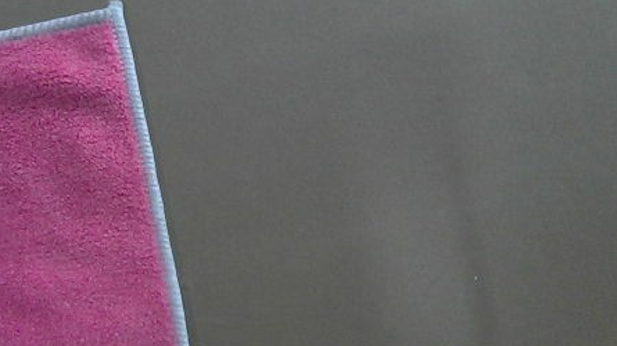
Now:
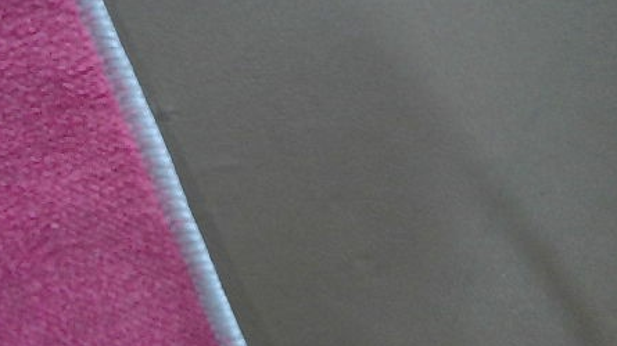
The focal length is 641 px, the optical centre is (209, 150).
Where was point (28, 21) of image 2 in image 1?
[124, 224]
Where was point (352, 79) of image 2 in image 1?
[290, 294]
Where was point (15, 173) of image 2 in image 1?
[102, 301]
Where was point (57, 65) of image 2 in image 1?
[135, 250]
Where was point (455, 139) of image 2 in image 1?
[340, 341]
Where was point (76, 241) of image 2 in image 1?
[126, 345]
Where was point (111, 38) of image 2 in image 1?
[166, 242]
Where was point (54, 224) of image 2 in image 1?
[116, 333]
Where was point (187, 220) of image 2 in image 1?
out of view
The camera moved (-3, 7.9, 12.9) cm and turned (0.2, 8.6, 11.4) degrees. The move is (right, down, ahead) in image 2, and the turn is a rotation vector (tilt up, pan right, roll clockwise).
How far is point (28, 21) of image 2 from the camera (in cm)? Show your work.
Same point in image 1: (124, 224)
Lens distortion: small
Corrected for the turn = (124, 224) rotated by (-0.2, -8.6, -11.4) degrees = (41, 254)
Shift in y = 254 - 21 = 233 px
Pixels from centre = 254 - 150 = 104 px
Depth = (focal length * move down - pixels from centre * move ahead) / shift = (641 * 7.9 - 104 * 12.9) / 233 = (5063.9 - 1341.6) / 233 = 3722.3 / 233 = 16.0 cm
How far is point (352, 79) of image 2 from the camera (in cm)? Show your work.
Same point in image 1: (290, 294)
Lens distortion: small
Corrected for the turn = (290, 294) rotated by (-0.2, -8.6, -11.4) degrees = (221, 286)
Shift in y = 286 - 79 = 207 px
Pixels from centre = 286 - 150 = 136 px
Depth = (focal length * move down - pixels from centre * move ahead) / shift = (641 * 7.9 - 136 * 12.9) / 207 = (5063.9 - 1754.4) / 207 = 3309.5 / 207 = 16.0 cm
